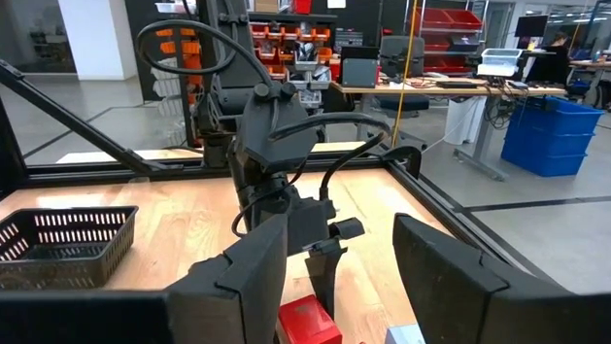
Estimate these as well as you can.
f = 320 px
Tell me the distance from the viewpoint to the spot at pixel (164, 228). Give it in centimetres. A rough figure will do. About 47 centimetres.
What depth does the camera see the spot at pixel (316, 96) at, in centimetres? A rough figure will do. Around 220 centimetres.
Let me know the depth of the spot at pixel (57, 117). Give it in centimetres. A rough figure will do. 54 centimetres.
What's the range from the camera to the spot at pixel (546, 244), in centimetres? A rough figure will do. Looks like 178 centimetres.
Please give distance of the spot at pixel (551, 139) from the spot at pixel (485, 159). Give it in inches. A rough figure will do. Roughly 22 inches.
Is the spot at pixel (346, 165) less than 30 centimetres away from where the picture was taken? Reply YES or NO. NO
